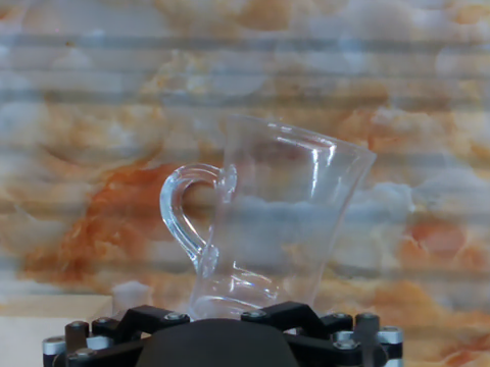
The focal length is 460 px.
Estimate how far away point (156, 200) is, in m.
0.33
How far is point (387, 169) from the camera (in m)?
0.33
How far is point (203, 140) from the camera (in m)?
0.33
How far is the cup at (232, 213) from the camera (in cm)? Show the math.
Physical size: about 12.7 cm
Opposite edges: (165, 184), (329, 255)
Apparent size = sqrt((329 - 165)^2 + (255 - 184)^2) = 179 px
Distance from the camera = focal length * physical size / apparent size = 460 * 12.7 / 179 = 32.6 cm
